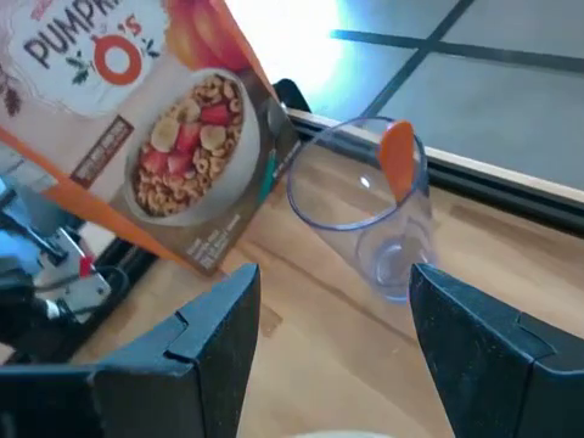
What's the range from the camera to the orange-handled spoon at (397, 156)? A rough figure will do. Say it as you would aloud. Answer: seven inches
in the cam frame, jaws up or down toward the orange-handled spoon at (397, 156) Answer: up
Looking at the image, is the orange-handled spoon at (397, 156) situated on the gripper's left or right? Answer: right
